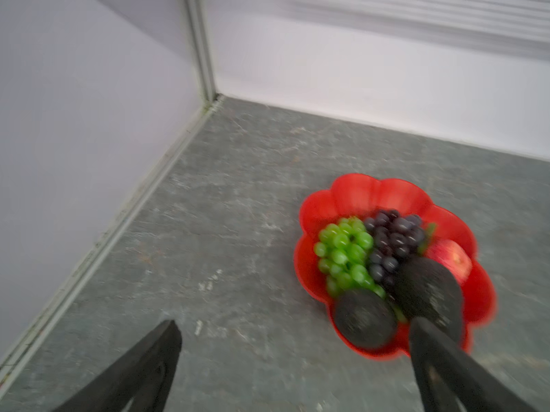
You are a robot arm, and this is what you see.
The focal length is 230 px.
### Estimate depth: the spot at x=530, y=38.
38.0cm

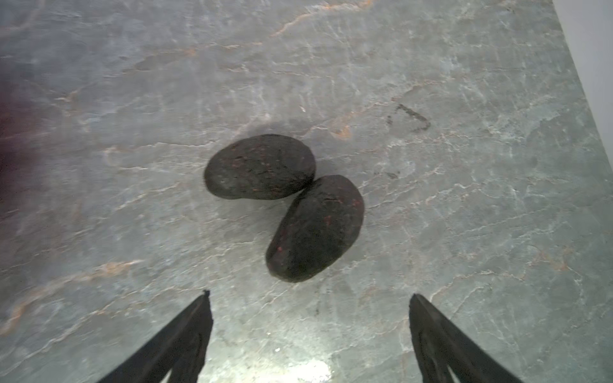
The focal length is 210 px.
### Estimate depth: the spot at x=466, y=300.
20.4cm

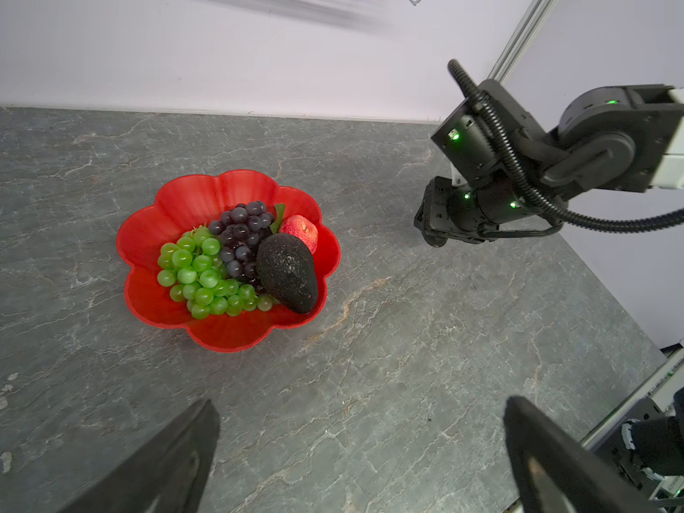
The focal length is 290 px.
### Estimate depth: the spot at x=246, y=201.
44.5cm

